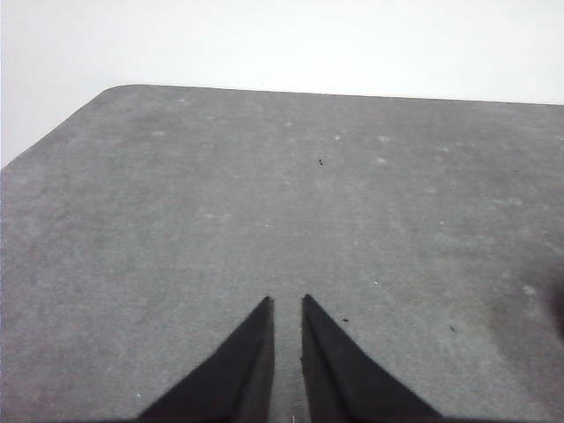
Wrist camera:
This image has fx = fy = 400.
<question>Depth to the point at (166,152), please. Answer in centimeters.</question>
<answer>Around 47.7 centimeters.</answer>
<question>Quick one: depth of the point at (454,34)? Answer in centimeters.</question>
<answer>Around 66.0 centimeters.</answer>
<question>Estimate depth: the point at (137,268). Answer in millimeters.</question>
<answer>Around 303 millimeters.</answer>
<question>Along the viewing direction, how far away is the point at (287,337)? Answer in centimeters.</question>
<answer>Around 25.6 centimeters.</answer>
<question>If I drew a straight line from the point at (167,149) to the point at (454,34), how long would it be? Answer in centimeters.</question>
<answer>Around 50.2 centimeters.</answer>
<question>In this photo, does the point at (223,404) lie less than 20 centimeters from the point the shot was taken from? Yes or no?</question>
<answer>Yes.</answer>
